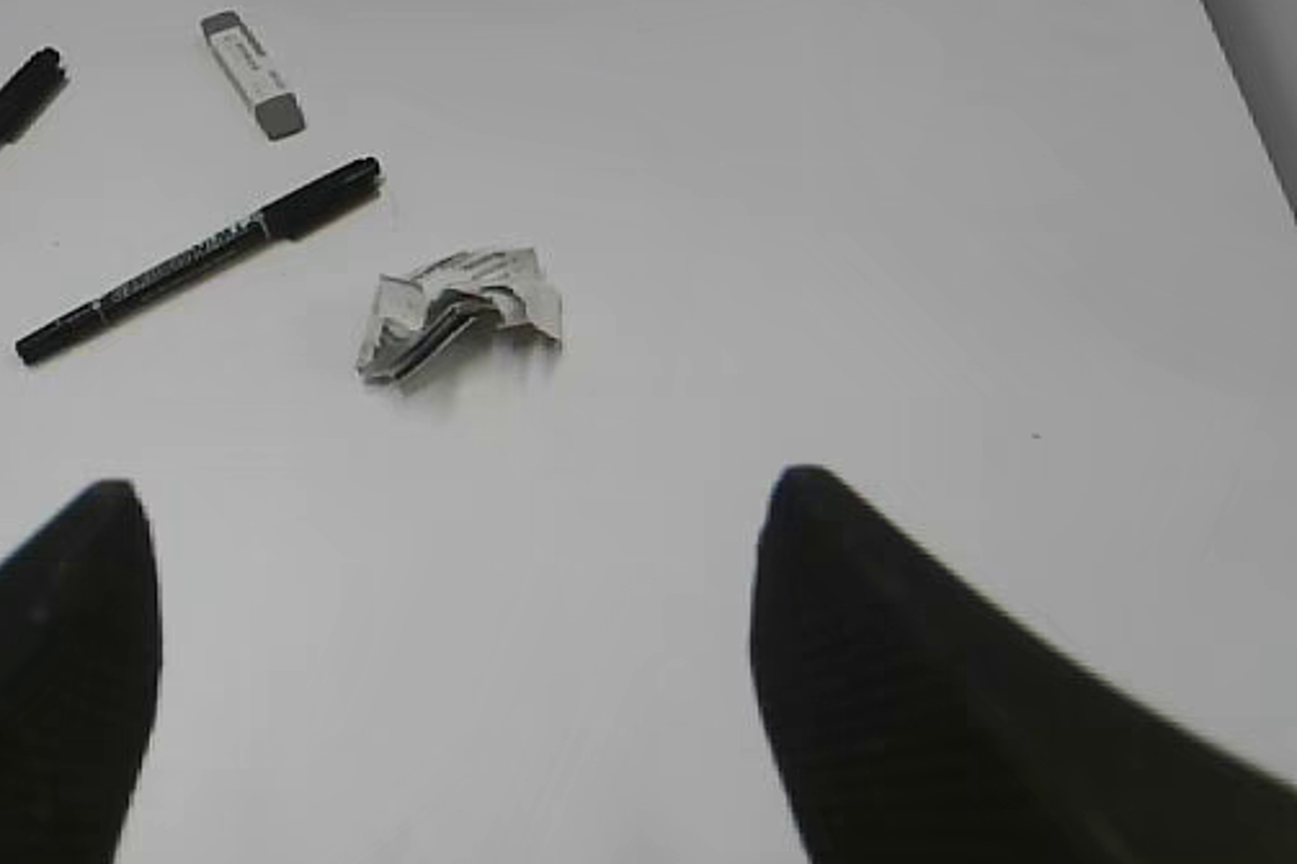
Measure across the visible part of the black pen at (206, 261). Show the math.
Actual size ≈ 13.7 cm
Opposite edges: (21, 359), (380, 171)
Apparent size = √((380 − 21)² + (359 − 171)²) = 405 px
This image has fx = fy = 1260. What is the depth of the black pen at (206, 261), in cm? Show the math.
Distance = focal length × actual size ÷ apparent size = 1260 × 13.7 ÷ 405 = 42.6 cm
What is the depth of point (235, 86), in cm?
48.6
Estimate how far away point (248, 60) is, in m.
0.485
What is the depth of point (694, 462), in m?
0.393
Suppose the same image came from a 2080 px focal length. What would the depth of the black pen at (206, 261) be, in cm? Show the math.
Distance = focal length × actual size ÷ apparent size = 2080 × 13.7 ÷ 405 = 70.4 cm
